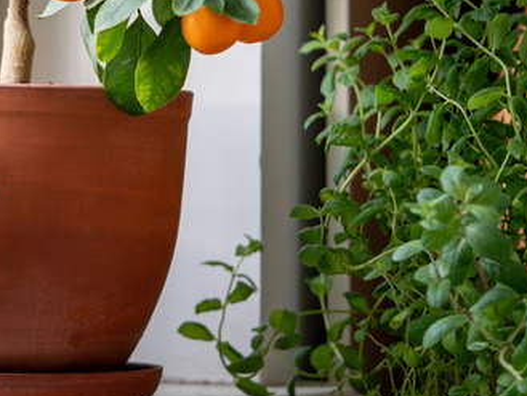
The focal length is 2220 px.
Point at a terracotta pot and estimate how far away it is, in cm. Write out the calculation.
Pixel: (60, 218)
Edges: (18, 87), (108, 369)
Apparent size = √((108 - 18)² + (369 - 87)²) = 296 px
Actual size ≈ 18.7 cm
Depth = focal length × actual size / apparent size = 2220 × 18.7 / 296 = 140.2 cm
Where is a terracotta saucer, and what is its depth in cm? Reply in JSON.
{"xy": [60, 388], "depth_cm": 138.9}
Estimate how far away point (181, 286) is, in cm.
162.5
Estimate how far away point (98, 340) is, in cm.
141.9
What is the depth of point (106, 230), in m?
1.408
